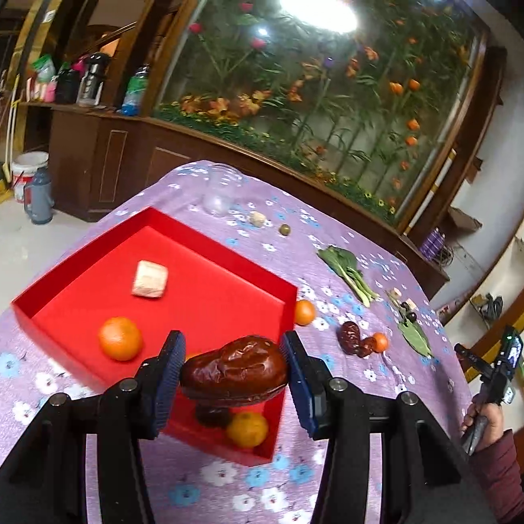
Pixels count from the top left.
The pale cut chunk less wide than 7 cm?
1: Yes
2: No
1: Yes
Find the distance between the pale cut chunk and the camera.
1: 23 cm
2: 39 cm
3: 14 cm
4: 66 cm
1: 23 cm
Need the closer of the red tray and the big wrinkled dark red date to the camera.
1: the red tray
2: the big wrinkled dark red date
2: the big wrinkled dark red date
